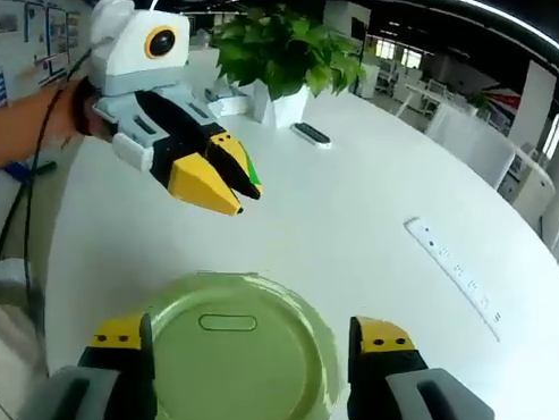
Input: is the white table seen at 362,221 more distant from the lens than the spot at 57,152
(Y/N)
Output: N
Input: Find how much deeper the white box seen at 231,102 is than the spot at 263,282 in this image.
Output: 42.6cm
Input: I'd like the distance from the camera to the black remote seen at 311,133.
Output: 59.6cm
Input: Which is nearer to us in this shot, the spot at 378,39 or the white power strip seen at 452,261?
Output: the white power strip seen at 452,261
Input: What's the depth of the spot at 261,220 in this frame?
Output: 35.9cm
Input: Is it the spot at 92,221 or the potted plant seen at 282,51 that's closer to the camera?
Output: the spot at 92,221
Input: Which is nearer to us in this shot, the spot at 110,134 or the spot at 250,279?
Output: the spot at 110,134
